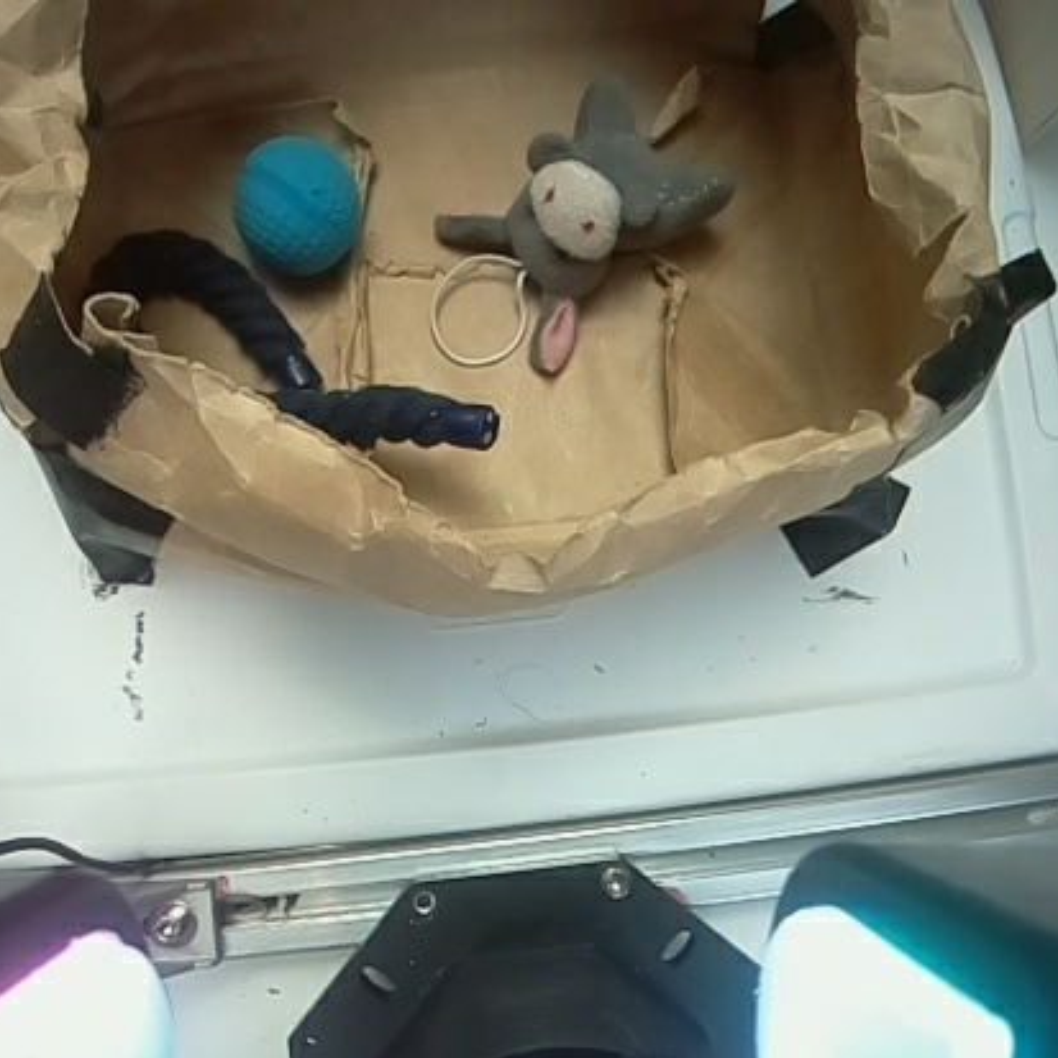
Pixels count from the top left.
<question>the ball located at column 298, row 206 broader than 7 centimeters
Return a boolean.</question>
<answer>False</answer>
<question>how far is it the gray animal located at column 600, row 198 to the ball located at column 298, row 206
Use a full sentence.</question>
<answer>The distance from the gray animal located at column 600, row 198 to the ball located at column 298, row 206 is 9.0 centimeters.</answer>
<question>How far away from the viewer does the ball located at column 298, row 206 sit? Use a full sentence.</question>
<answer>The estimated depth of the ball located at column 298, row 206 from the camera is 25.0 centimeters.</answer>
